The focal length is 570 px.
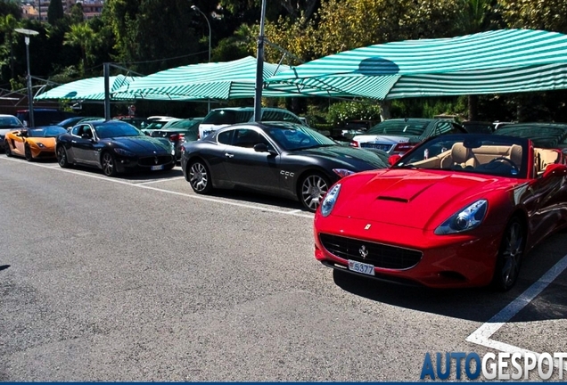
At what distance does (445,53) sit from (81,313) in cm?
962

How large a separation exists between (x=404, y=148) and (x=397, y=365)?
27.7ft

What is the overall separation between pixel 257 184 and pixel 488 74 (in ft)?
35.4

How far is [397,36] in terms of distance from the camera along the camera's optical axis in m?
23.4

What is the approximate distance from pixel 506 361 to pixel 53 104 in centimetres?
5370

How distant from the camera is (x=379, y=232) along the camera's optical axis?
488cm

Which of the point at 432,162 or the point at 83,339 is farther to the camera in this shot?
the point at 432,162

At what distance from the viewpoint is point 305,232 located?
772cm

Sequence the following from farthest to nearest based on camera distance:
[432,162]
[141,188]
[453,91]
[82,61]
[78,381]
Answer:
[82,61]
[453,91]
[141,188]
[432,162]
[78,381]

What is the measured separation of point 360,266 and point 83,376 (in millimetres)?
2418

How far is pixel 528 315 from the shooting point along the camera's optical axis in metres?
4.66

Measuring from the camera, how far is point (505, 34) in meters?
11.9

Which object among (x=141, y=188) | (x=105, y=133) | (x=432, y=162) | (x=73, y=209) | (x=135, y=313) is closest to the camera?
(x=135, y=313)

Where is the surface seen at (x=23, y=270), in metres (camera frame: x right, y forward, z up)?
(-2.72, 5.96, -0.82)

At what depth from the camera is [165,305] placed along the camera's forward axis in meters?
4.89

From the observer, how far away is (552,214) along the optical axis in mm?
6344

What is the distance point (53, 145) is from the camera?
17922 mm

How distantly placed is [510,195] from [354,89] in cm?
1527

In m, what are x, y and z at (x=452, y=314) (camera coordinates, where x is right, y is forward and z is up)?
(1.39, 4.70, -1.00)

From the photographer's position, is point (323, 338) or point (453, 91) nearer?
point (323, 338)

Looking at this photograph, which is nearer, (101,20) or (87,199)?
(87,199)

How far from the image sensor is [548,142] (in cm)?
1129

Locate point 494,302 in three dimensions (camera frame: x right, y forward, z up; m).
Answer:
(1.82, 4.93, -0.95)
